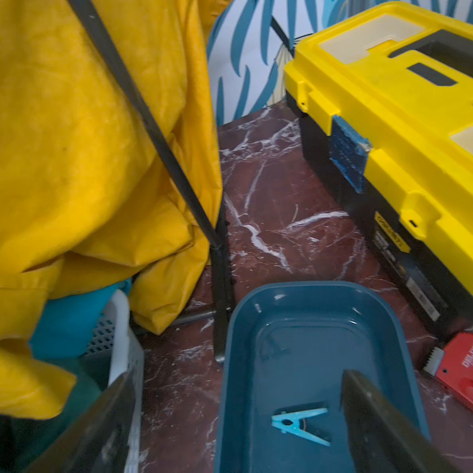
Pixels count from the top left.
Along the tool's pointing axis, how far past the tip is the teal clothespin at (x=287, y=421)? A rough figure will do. 4 inches
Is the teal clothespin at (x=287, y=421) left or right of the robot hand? right
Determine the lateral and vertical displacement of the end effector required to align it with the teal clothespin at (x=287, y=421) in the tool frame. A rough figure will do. 2 inches right, 8 inches down
